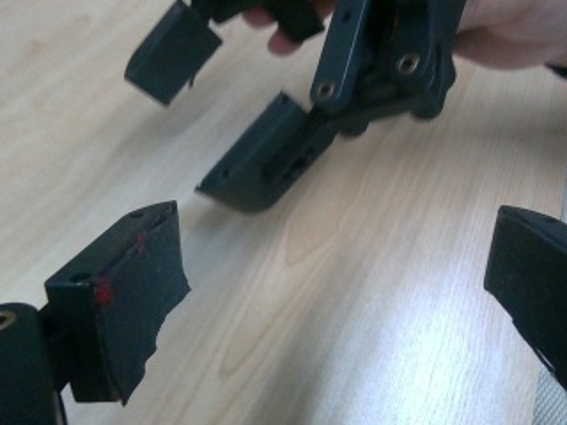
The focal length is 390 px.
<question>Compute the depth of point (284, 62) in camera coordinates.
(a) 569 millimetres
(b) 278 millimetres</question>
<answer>b</answer>
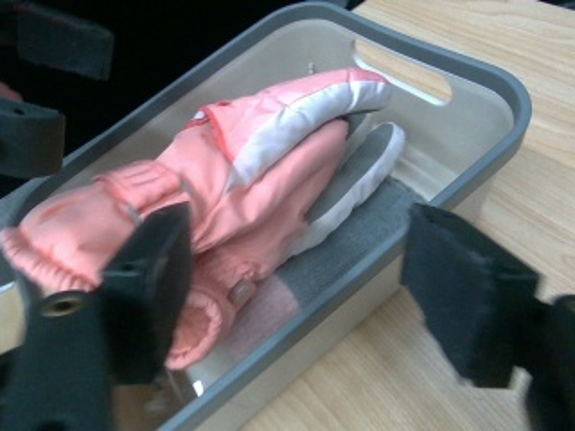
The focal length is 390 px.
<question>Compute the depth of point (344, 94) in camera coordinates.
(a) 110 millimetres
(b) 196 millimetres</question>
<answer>b</answer>
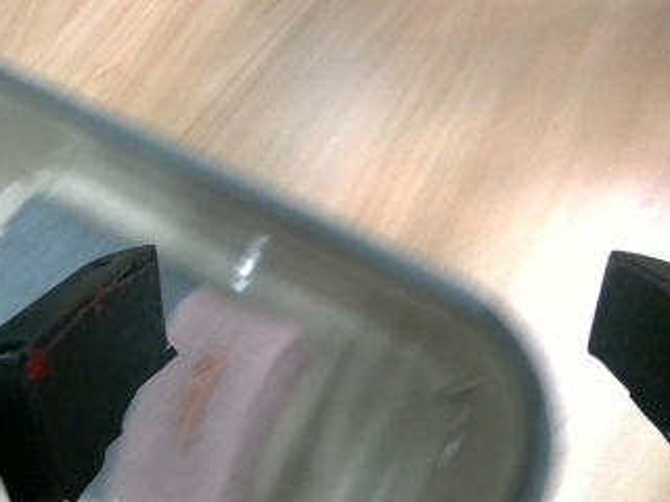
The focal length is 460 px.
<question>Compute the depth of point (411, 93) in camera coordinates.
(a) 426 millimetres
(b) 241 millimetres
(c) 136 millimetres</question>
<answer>b</answer>
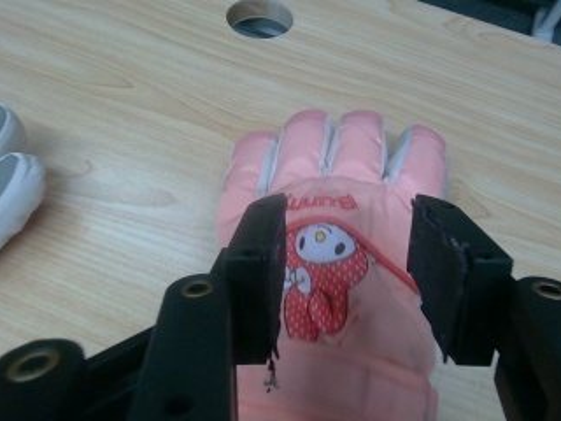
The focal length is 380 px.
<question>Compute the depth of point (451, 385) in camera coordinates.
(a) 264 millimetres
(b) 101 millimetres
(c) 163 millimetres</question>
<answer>c</answer>
